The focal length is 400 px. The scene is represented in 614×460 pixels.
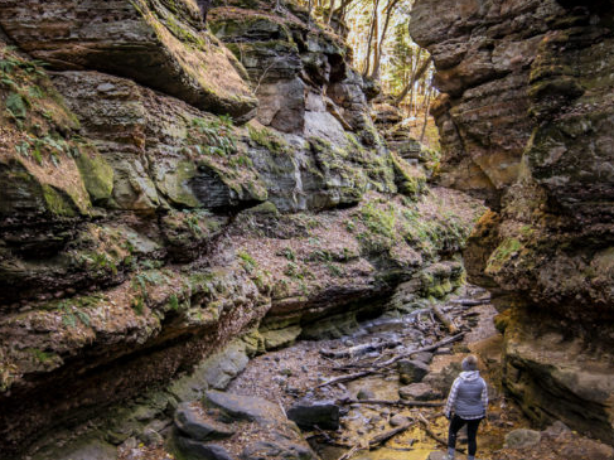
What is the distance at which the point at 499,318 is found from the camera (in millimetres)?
11441

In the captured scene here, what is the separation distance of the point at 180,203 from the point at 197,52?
5.37 meters

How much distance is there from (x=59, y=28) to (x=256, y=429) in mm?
8996

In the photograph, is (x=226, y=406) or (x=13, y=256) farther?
(x=226, y=406)

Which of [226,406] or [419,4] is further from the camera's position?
[419,4]

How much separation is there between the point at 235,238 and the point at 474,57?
8953 mm

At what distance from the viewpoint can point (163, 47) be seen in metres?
9.39

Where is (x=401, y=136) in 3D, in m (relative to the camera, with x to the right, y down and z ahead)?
(7.03, -6.90, 30.03)

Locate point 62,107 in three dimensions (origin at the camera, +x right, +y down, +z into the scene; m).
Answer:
(-4.93, -2.46, 8.27)

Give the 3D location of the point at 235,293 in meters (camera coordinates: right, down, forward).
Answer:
(-1.85, 1.64, 10.44)

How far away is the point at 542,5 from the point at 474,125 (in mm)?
3282

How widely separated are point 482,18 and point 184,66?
8399 millimetres

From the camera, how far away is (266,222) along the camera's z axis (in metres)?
14.6

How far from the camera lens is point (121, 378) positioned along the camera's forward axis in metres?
7.83

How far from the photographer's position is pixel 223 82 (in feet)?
42.1

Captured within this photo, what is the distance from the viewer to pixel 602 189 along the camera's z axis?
7.52 meters

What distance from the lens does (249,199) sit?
11.0m

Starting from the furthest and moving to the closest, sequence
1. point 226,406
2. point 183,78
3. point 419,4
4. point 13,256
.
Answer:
point 419,4 > point 183,78 > point 226,406 > point 13,256

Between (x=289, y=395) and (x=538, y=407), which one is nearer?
(x=538, y=407)

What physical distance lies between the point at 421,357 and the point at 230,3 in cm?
1768

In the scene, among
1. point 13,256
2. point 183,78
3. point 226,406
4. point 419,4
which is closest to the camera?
point 13,256

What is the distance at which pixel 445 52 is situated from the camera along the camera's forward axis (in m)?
12.1

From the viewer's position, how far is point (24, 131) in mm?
6996
